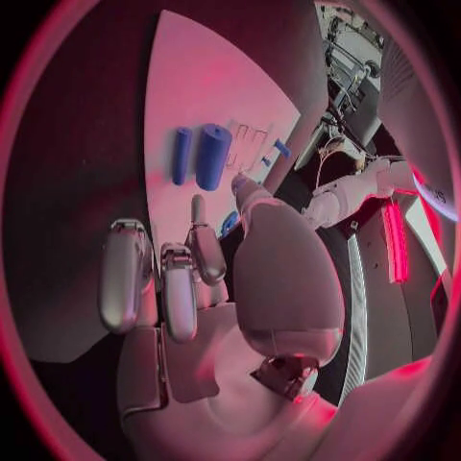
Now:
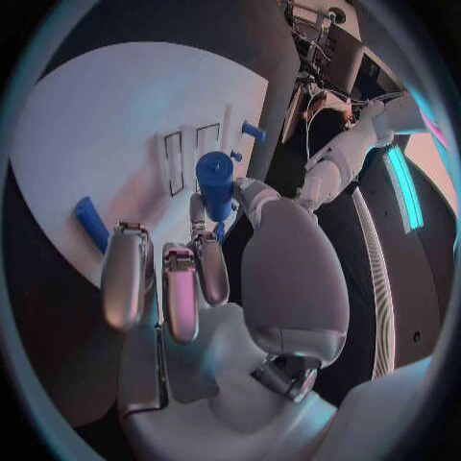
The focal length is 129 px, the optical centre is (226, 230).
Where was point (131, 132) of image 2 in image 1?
[223, 109]
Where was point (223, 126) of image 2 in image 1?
[266, 136]
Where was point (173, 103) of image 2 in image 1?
[248, 106]
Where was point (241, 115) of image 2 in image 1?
[277, 133]
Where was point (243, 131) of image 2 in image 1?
[275, 145]
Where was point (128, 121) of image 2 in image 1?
[225, 101]
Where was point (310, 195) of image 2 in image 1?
[312, 215]
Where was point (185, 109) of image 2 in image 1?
[252, 113]
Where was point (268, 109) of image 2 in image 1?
[294, 135]
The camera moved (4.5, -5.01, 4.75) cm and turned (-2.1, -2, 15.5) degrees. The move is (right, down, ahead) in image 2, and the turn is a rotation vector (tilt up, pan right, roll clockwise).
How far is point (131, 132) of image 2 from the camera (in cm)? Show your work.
Same point in image 1: (223, 109)
Lens distortion: too large to triangulate
Depth ≈ 7.2 cm
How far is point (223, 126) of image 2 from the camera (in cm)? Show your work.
Same point in image 1: (266, 136)
Lens distortion: too large to triangulate
Depth ≈ 16.6 cm
